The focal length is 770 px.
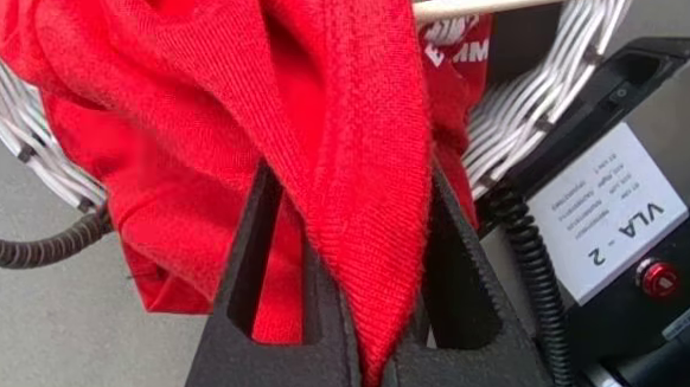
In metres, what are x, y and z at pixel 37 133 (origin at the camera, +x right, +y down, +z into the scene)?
(-0.159, -0.031, 0.387)

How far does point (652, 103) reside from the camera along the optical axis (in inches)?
21.45

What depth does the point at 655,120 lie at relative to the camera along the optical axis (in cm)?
54.9

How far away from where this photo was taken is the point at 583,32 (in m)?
0.427

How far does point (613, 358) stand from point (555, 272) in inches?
4.30

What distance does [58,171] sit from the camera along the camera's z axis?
0.394 m

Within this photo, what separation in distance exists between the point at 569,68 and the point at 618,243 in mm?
194

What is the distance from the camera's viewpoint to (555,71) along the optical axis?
1.434ft

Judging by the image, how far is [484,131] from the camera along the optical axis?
459mm

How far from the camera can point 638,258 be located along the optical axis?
585mm

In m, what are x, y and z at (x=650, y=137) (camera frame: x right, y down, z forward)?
(0.209, -0.039, 0.552)

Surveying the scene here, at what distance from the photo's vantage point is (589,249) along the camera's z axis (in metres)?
0.570

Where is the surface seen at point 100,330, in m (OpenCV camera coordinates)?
(-0.251, 0.141, 0.781)

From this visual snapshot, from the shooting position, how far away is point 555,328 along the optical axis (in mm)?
566
